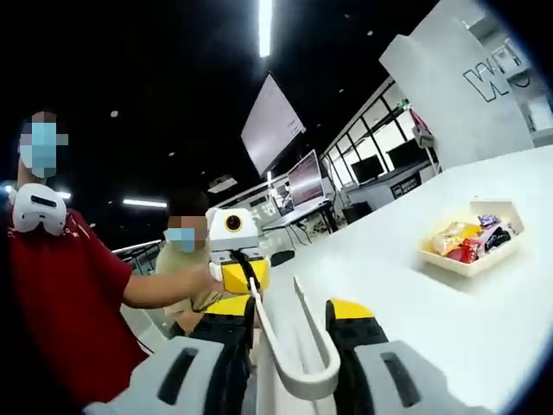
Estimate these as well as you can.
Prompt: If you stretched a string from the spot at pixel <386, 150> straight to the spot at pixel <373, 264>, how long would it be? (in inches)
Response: About 166.8 in.

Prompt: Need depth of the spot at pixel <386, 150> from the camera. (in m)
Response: Close to 3.606 m.

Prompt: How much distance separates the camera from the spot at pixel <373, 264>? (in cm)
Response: It's 32.7 cm away.

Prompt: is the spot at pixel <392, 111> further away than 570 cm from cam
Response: No

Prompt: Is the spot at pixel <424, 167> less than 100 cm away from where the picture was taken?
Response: No

